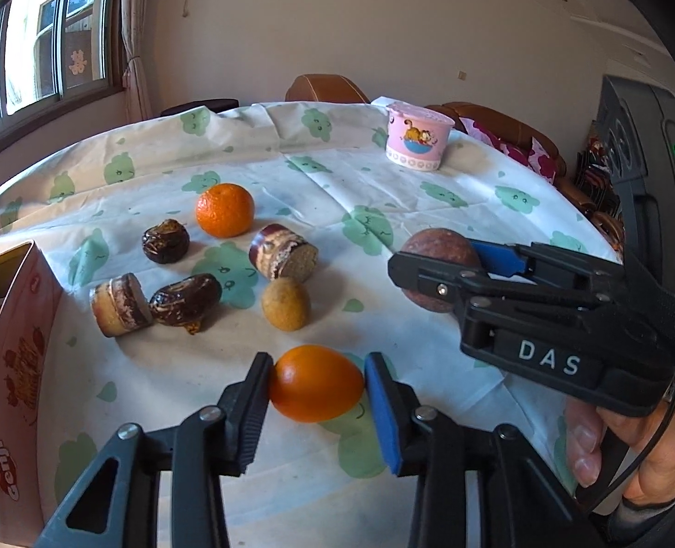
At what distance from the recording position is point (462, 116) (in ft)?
6.728

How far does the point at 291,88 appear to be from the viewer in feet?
5.064

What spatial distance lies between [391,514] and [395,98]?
2748 millimetres

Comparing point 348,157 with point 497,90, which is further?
point 497,90

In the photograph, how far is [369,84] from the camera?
2.060m

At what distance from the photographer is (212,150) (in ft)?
1.022

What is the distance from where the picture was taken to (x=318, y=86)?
1.166 m

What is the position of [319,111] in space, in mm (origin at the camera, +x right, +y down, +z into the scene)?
(-24, -252, 385)

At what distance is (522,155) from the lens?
2057 millimetres

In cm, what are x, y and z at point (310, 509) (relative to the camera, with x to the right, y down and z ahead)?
(-0.9, 9.3, 8.3)

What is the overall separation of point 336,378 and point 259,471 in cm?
5.3

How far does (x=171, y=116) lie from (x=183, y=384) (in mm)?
369

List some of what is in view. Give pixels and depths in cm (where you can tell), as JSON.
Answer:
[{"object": "open pink tin box", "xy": [12, 389]}, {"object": "small tan fruit", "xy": [286, 304], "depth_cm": 13.8}, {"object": "small orange oval fruit", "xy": [316, 384], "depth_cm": 9.7}, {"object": "tangerine", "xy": [225, 210], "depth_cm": 18.8}]

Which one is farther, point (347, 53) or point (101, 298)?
point (347, 53)

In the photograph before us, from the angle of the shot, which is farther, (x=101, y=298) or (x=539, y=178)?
(x=539, y=178)

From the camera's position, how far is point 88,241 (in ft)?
0.578

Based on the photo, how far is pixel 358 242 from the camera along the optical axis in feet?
0.701

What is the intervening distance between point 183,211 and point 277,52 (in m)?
2.335
